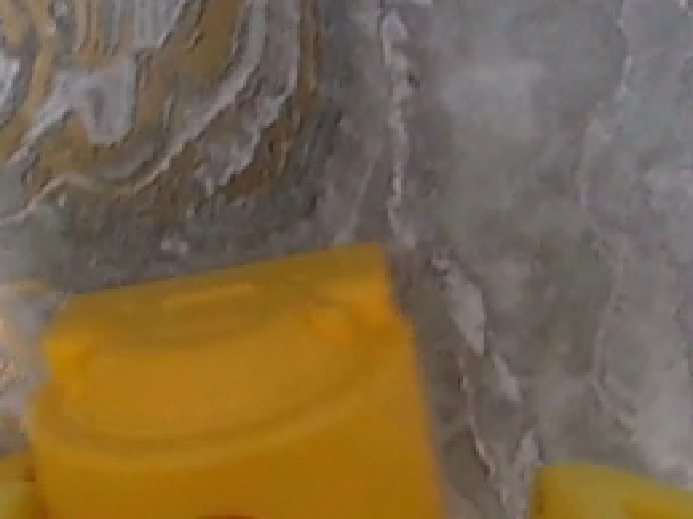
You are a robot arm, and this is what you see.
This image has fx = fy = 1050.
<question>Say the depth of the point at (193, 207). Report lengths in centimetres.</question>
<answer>10.2</answer>
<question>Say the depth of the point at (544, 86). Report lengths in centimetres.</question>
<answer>9.9</answer>
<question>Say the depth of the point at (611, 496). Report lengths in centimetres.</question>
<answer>8.7</answer>
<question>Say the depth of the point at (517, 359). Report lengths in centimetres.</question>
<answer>10.8</answer>
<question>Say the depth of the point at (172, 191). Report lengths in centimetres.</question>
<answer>10.1</answer>
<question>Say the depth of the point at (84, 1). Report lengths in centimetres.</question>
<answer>9.5</answer>
